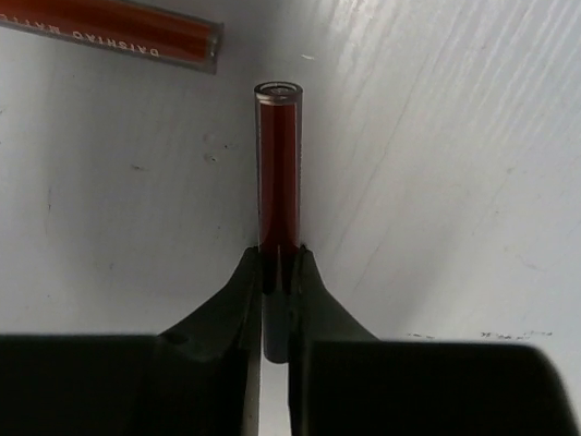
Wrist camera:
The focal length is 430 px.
### How far off is the spot at [82, 10] from whoever took this picture, in centimetres?
9.9 cm.

### How far is the spot at [510, 241] away from the spot at [143, 261], in centimetres?
13.0 cm.

### In this picture, how far from the camera is the spot at [305, 157], in centimetres?
12.9 cm.

